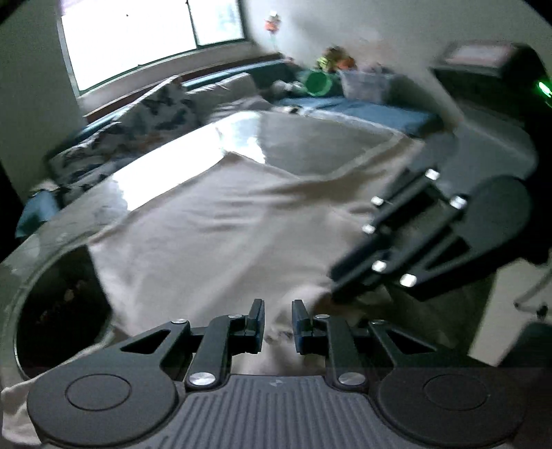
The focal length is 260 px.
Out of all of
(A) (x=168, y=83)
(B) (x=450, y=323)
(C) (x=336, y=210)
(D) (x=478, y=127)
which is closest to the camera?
(D) (x=478, y=127)

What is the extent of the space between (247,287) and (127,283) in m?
0.14

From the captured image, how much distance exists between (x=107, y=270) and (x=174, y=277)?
0.343 feet

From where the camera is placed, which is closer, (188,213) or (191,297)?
(191,297)

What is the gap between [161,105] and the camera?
5.022ft

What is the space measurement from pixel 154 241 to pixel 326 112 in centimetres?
163.7

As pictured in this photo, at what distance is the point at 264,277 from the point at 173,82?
1.96m

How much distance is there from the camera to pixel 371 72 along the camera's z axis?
1.52 meters

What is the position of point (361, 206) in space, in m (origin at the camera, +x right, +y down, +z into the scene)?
(0.090, -0.040, 0.268)

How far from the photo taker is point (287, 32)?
6.691ft

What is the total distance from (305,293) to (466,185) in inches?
5.19

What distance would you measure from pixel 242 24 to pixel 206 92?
165.2cm

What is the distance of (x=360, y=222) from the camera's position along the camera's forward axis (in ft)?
0.81

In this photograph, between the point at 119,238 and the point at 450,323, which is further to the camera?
the point at 119,238

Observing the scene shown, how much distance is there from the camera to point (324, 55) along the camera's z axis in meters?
1.87

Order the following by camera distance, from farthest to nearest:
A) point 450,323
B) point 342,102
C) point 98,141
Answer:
point 342,102 → point 98,141 → point 450,323

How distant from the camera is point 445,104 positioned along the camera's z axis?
56.15 inches

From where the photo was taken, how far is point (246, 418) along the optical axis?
0.156ft

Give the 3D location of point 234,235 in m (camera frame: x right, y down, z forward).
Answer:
(-0.046, -0.008, 0.267)

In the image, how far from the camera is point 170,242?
27.7 cm

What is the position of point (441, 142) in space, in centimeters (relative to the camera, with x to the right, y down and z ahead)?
(11.7, -7.2, 14.8)

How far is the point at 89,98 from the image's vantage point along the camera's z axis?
5.471 feet

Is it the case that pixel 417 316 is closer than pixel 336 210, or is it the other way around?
pixel 417 316
